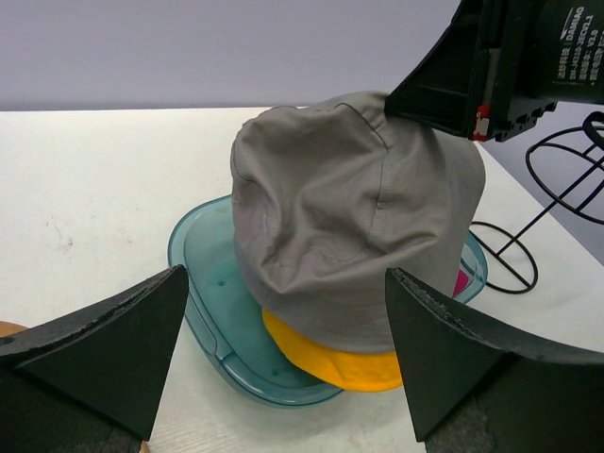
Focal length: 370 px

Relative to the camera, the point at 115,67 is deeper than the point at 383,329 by 12 inches.
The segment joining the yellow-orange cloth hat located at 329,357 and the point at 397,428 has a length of 6 inches.
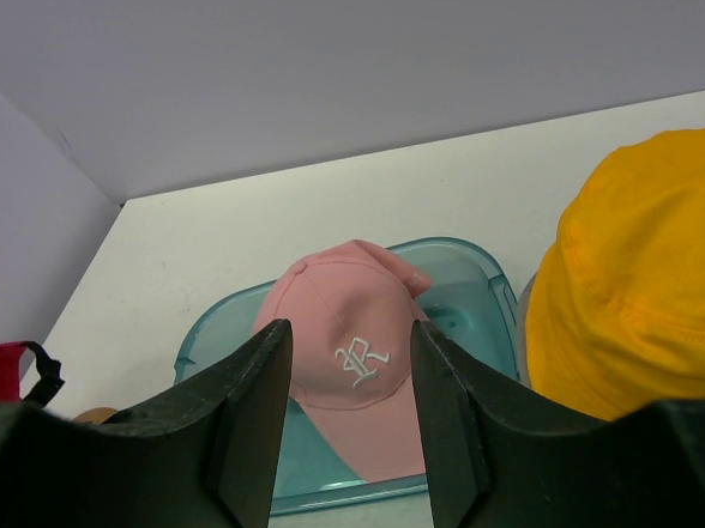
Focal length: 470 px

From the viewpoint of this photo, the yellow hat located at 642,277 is 9 inches away.
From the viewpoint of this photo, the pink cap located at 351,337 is 17 inches away.
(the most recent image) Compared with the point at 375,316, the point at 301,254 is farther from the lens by 10 inches.
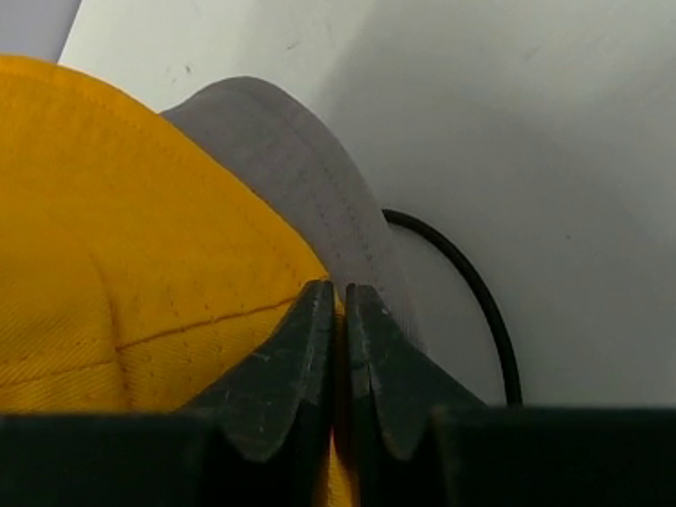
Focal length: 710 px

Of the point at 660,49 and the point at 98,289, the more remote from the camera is the point at 660,49.
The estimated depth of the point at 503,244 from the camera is 10 inches.
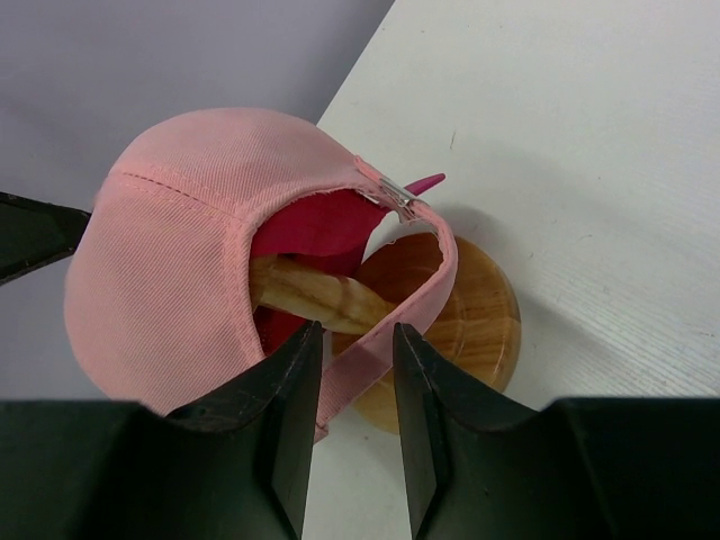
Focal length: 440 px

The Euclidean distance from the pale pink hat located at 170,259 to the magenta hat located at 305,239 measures 2 inches.
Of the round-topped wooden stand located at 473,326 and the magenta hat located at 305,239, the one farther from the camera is the round-topped wooden stand.
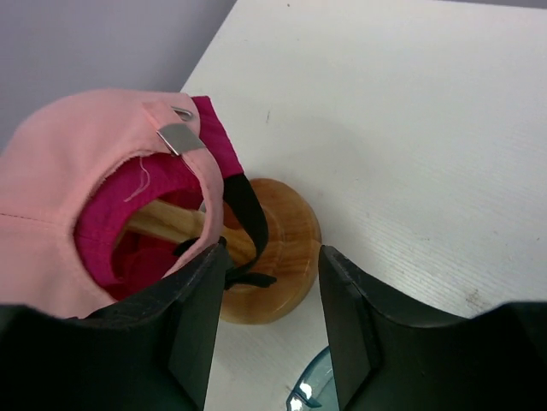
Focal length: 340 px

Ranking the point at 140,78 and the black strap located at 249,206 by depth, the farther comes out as the point at 140,78.
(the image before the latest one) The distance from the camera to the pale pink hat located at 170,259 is 6 inches.
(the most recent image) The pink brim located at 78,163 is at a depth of 6 inches.
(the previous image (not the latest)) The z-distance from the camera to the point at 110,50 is 16 inches.
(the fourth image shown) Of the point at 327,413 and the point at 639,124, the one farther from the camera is the point at 639,124.
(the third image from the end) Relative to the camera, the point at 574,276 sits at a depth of 9 inches.
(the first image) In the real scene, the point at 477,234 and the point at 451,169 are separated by 16 inches, point to point.
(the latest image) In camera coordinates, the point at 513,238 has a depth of 10 inches.
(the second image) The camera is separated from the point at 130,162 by 35 inches.
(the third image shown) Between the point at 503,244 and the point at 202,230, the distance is 5 inches.
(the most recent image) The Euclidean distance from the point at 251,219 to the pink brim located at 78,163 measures 4 inches.
